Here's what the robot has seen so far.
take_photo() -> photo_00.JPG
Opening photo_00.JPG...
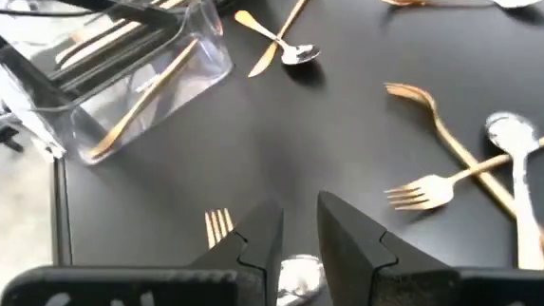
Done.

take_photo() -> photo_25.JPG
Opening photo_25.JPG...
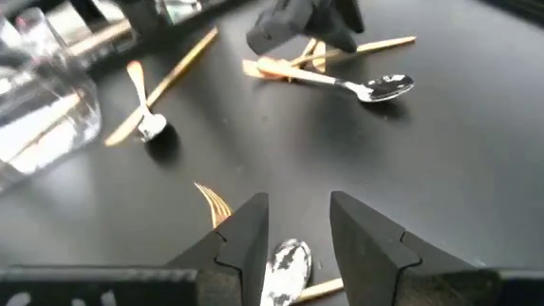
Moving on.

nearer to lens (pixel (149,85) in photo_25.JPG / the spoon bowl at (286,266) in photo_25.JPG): The spoon bowl at (286,266) in photo_25.JPG.
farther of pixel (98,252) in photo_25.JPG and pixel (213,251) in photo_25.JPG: Pixel (98,252) in photo_25.JPG.
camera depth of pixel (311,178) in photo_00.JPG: 11 inches.
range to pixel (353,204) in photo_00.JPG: 10 inches.
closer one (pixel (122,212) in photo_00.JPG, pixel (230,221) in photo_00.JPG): Pixel (230,221) in photo_00.JPG.
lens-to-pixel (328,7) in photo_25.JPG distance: 10 inches.
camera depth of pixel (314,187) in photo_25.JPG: 10 inches.
